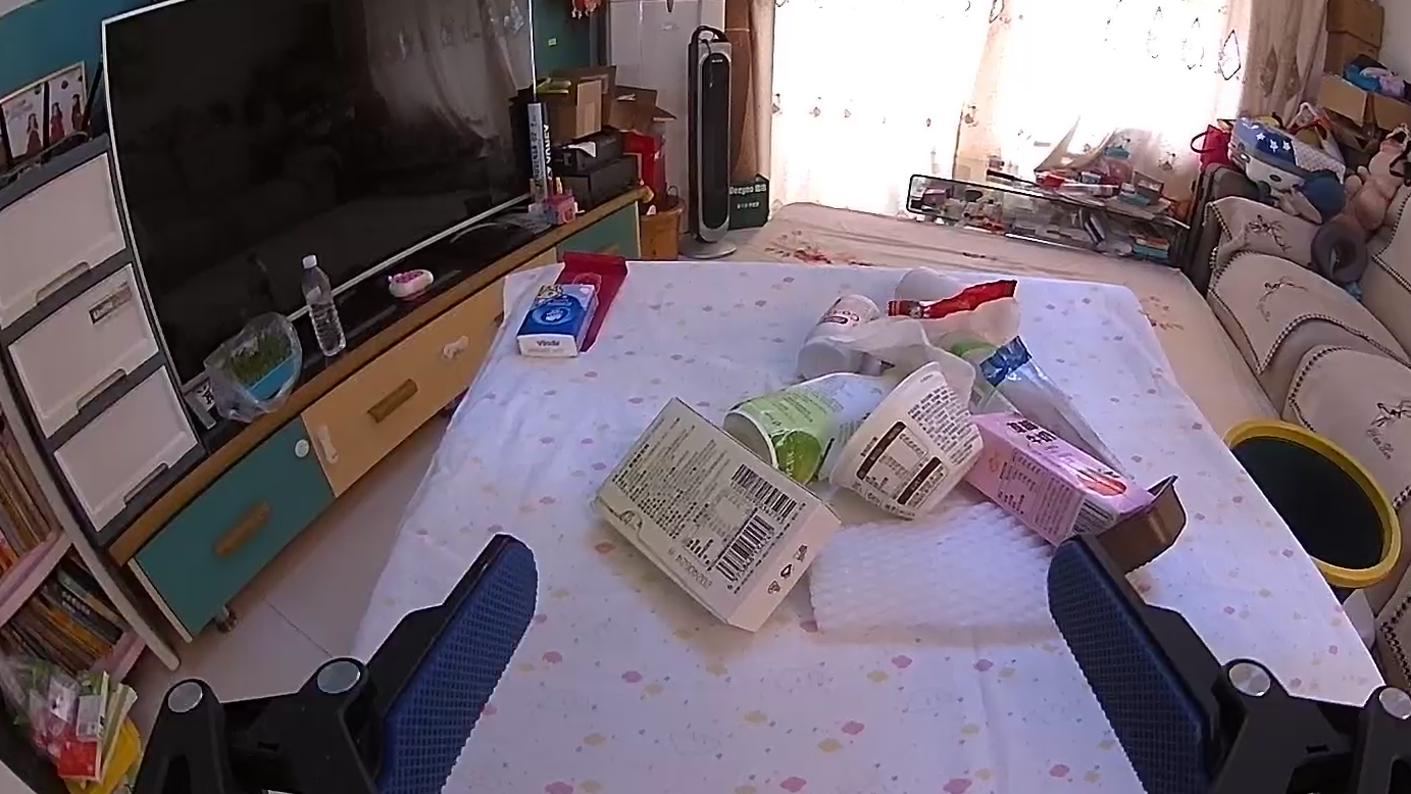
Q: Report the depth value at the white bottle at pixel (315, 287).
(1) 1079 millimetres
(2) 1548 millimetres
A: (1) 1079 millimetres
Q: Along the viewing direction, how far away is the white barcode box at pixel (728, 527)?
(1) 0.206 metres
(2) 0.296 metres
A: (2) 0.296 metres
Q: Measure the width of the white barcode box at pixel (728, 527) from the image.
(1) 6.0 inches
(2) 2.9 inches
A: (2) 2.9 inches
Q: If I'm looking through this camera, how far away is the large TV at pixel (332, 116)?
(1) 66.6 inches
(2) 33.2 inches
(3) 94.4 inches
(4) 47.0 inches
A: (4) 47.0 inches
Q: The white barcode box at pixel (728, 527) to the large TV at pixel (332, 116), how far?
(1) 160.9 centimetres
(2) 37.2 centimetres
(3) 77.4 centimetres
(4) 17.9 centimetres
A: (1) 160.9 centimetres
